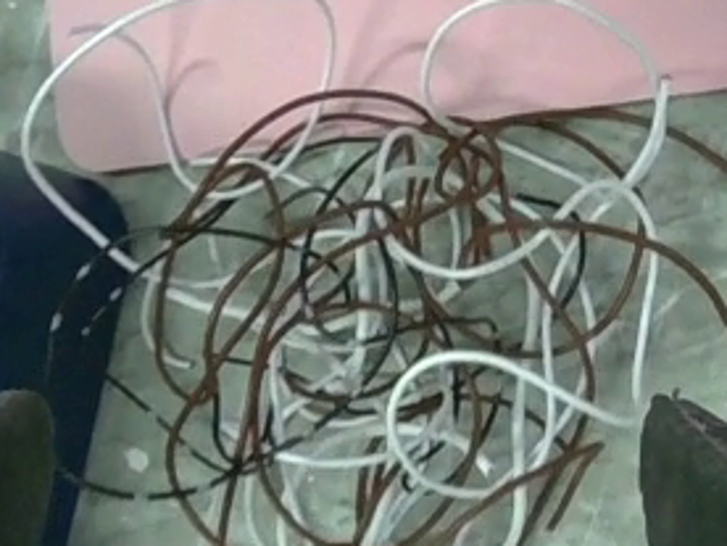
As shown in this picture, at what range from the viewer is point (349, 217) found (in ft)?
0.976

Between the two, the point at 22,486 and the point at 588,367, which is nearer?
the point at 22,486

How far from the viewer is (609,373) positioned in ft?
0.892

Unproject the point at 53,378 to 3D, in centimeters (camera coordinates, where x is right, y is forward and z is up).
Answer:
(-8.3, 31.0, -2.8)

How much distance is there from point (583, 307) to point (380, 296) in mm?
53

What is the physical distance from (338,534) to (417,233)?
8.3cm

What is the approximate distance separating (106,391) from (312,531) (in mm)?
75

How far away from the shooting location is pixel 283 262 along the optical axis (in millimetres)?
305

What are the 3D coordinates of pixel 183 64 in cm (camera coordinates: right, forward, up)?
(-4.9, 31.5, 5.7)

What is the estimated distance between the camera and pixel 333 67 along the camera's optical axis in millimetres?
297

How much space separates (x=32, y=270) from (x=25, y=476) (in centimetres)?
16.0

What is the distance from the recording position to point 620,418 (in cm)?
26.8

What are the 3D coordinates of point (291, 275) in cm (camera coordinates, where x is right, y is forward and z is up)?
(-1.9, 30.6, -0.1)

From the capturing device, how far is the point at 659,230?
266 millimetres

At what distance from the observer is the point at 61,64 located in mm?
328

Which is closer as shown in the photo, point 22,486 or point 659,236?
point 22,486

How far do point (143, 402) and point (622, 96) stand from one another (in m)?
0.158

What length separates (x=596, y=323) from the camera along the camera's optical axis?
0.270m

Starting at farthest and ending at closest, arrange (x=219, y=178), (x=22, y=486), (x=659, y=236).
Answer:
(x=219, y=178) > (x=659, y=236) > (x=22, y=486)

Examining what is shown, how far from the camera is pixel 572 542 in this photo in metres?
0.276

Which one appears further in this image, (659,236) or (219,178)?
(219,178)

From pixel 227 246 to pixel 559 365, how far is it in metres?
0.097

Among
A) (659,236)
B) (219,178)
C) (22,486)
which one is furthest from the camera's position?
(219,178)
